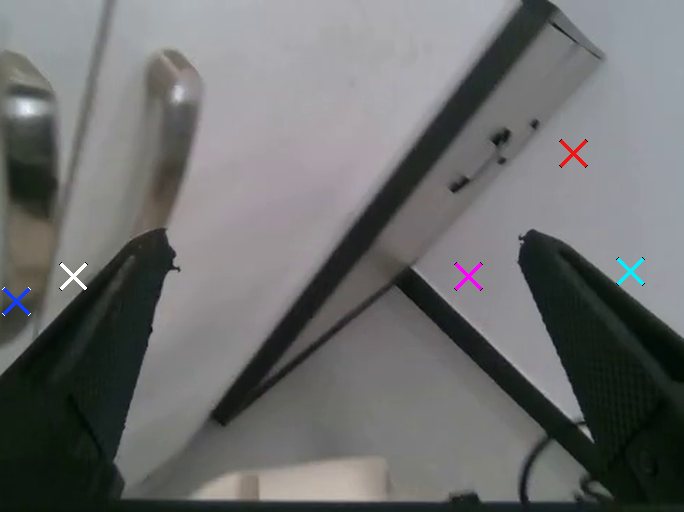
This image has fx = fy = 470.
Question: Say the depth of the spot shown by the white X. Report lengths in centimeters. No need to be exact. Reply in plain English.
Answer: It's about 18 centimeters away.

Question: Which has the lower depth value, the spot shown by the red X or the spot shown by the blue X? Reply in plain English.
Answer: The spot shown by the blue X is closest.

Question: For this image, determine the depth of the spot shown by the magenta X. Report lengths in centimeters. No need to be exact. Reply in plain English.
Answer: About 128 centimeters.

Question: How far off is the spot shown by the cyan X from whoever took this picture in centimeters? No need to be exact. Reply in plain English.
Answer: Approximately 106 centimeters.

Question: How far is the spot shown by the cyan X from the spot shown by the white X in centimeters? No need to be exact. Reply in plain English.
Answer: Looks like 116 centimeters.

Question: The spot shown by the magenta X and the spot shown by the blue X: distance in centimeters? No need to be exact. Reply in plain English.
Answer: They're about 121 centimeters apart.

